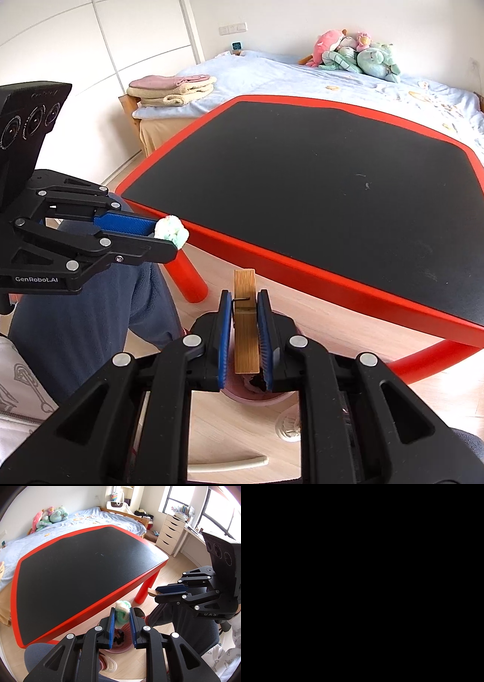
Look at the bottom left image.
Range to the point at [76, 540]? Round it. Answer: 0.39m
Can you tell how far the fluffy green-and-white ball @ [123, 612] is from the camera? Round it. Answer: 0.11m
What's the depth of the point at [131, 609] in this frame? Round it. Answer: 0.11m
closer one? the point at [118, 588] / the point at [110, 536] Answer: the point at [118, 588]
